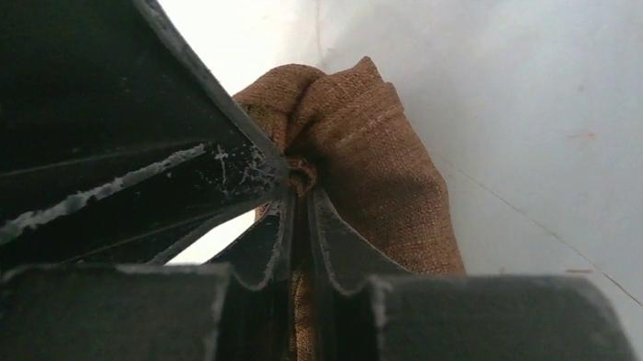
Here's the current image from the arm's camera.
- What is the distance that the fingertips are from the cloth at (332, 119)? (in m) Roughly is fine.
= 0.04
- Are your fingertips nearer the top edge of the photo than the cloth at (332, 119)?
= no
